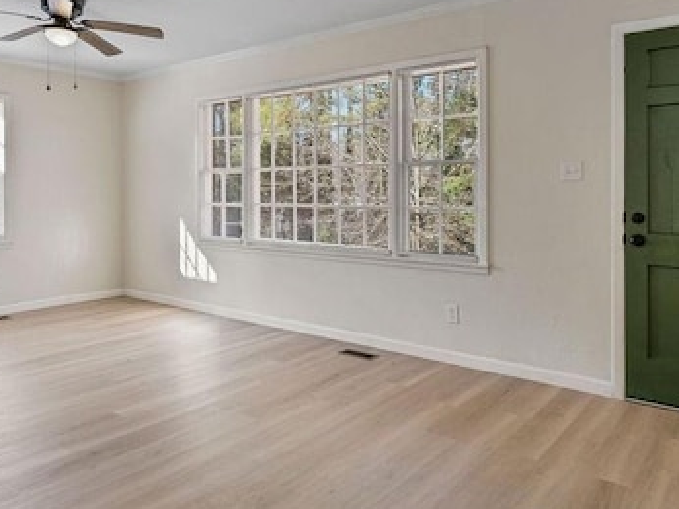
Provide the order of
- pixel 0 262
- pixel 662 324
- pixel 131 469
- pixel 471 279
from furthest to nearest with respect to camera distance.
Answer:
pixel 0 262, pixel 471 279, pixel 662 324, pixel 131 469

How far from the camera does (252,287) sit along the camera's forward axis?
549cm

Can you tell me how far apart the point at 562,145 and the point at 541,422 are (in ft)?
5.51

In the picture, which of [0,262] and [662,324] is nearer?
[662,324]

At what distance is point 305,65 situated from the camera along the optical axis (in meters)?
4.89

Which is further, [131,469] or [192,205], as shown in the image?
[192,205]

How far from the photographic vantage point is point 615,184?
3.53 meters

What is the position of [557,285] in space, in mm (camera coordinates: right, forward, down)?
(1383, 3802, 184)

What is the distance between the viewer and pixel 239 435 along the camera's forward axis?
120 inches

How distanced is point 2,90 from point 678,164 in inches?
230

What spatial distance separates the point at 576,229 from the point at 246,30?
2.99 meters

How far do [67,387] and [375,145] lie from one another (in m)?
2.81

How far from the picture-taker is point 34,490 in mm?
2473

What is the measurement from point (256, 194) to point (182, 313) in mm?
1489

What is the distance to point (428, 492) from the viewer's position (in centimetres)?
253

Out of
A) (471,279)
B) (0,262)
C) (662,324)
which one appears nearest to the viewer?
(662,324)

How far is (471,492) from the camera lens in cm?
253

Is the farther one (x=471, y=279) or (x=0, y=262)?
(x=0, y=262)

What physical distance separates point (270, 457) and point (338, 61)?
3.18m

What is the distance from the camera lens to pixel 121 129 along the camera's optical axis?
21.6ft

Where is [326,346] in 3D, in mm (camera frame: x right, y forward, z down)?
(-110, 4734, 718)

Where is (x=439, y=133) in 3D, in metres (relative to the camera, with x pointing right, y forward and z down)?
(0.74, 4.28, -0.91)

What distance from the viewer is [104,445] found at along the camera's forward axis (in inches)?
114
